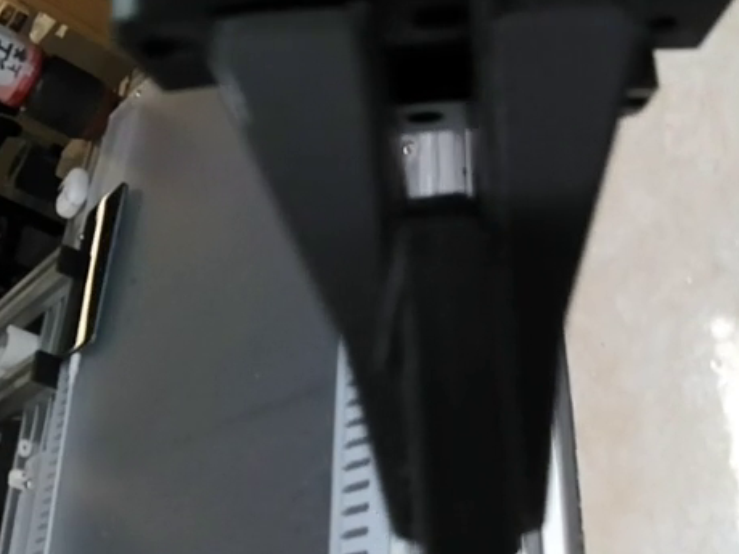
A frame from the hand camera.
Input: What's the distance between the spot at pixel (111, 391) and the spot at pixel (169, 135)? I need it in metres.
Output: roughly 0.246 metres
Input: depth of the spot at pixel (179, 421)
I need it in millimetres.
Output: roughly 523 millimetres
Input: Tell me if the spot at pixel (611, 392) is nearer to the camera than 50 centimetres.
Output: yes
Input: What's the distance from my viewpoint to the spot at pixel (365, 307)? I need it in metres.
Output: roughly 0.110 metres
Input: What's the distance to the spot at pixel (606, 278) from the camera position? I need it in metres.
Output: roughly 0.320 metres
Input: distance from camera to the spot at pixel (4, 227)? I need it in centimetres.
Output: roughly 346.2 centimetres
